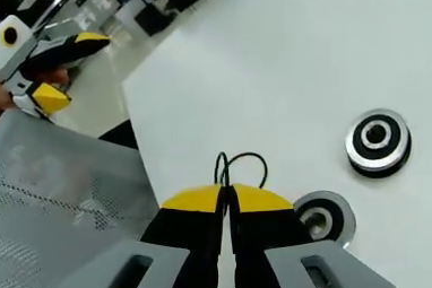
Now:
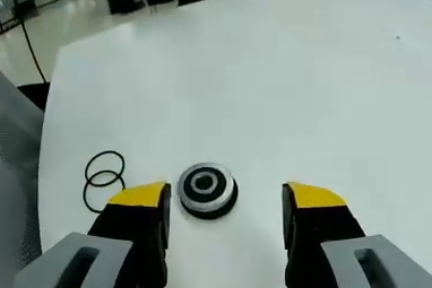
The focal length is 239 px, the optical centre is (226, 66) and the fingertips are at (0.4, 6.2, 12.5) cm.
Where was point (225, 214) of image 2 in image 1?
[404, 164]
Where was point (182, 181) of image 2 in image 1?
[350, 140]
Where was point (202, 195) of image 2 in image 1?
[379, 150]
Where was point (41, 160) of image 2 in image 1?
[157, 197]
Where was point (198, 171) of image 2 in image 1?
[365, 122]
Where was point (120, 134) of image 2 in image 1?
[235, 132]
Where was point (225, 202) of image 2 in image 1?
[403, 150]
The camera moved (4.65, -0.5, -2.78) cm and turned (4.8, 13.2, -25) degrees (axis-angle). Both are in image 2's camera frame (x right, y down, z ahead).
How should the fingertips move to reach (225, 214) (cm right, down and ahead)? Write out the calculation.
Match in image 1: (404, 164)
Lens distortion: too large to triangulate
Estimated depth ~ 15.2 cm
Right of the camera ~ -0.1 cm
Down from the camera ~ 10.9 cm
From the fingertips = (right, down, depth) - fingertips = (-0.1, 10.9, 15.2) - (0.4, 6.2, 12.5) = (-0.5, 4.7, 2.7) cm
Would closing now pinch that exact spot? no
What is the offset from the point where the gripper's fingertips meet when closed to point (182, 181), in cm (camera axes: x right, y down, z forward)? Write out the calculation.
Match in image 1: (350, 140)
Lens distortion: too large to triangulate
Estimated depth ~ 16.0 cm
Right of the camera ~ -3.3 cm
Down from the camera ~ 8.4 cm
From the fingertips = (right, down, depth) - fingertips = (-3.3, 8.4, 16.0) - (0.4, 6.2, 12.5) = (-3.7, 2.2, 3.5) cm
Would closing now pinch that exact spot? no
